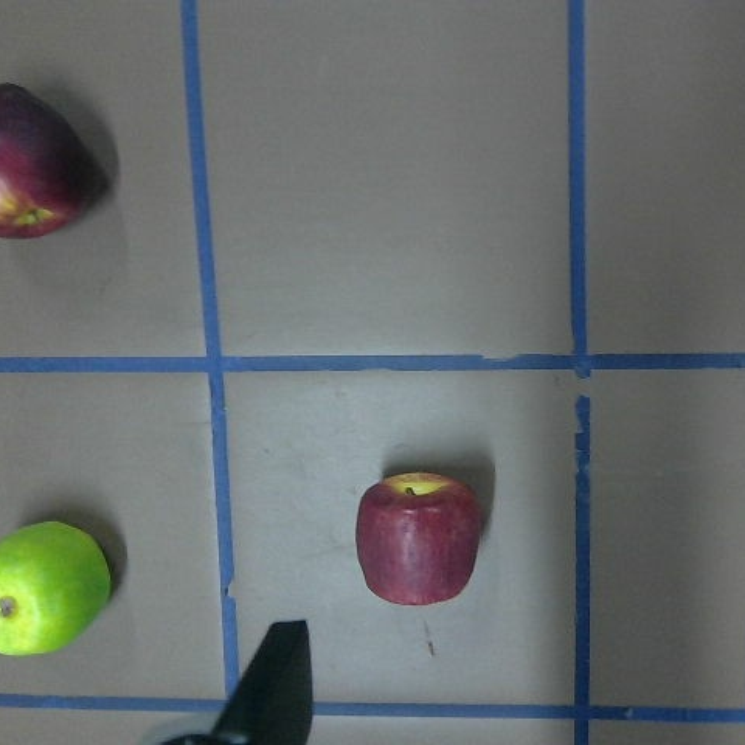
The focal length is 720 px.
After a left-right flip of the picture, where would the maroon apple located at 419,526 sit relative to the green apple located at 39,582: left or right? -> left
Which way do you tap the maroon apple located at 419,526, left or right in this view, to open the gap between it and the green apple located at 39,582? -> right
